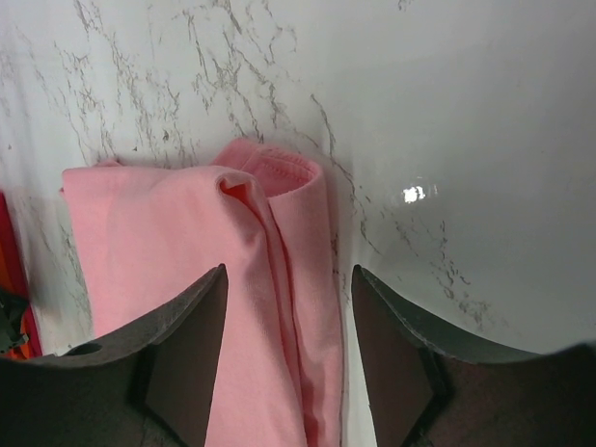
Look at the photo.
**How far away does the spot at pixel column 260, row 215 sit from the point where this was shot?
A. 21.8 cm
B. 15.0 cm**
B

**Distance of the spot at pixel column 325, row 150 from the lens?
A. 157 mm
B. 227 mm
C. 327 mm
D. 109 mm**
A

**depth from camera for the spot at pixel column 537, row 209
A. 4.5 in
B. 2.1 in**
A

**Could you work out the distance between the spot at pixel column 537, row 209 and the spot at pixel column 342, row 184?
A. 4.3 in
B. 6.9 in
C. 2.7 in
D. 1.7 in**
C

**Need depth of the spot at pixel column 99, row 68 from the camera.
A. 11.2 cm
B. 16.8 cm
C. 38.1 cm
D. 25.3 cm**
D

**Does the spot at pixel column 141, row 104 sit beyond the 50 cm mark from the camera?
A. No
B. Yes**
A

